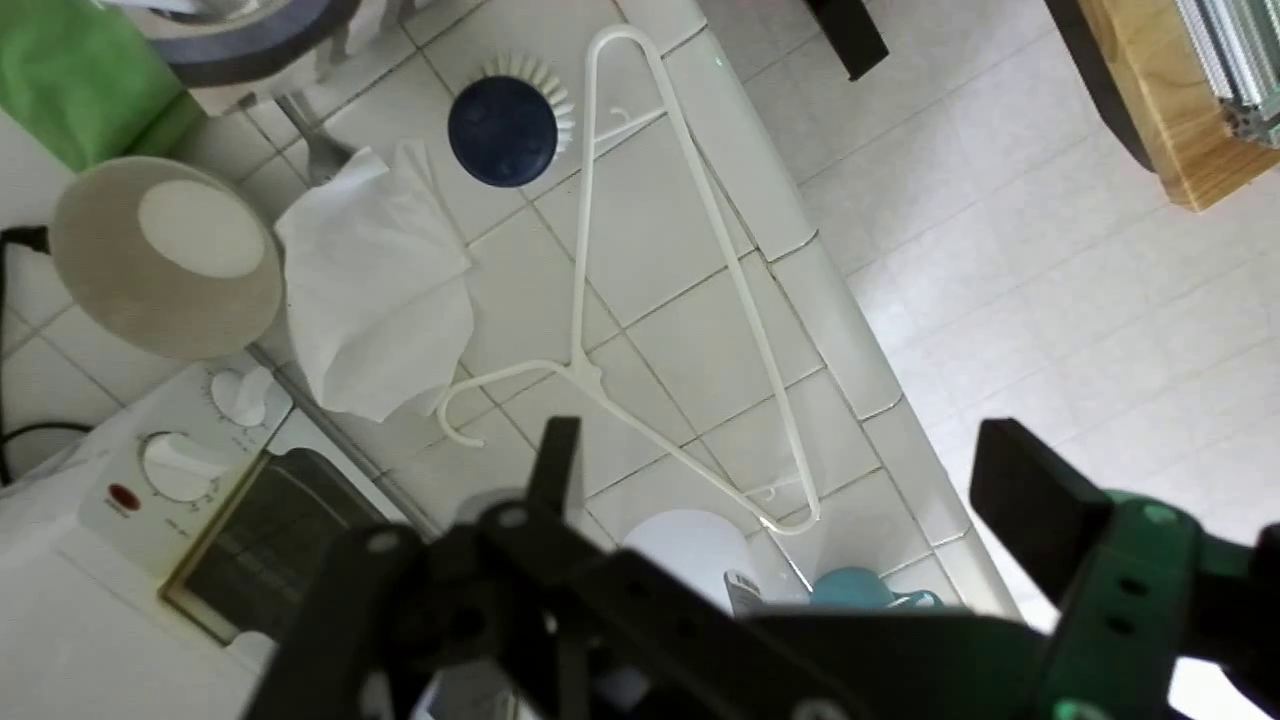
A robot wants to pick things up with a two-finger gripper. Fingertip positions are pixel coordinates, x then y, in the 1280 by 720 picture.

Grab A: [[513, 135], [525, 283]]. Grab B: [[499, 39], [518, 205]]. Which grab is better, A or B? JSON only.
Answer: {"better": "B", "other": "finger_hits_object"}

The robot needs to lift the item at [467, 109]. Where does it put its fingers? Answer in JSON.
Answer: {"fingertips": [[443, 81], [566, 168]]}

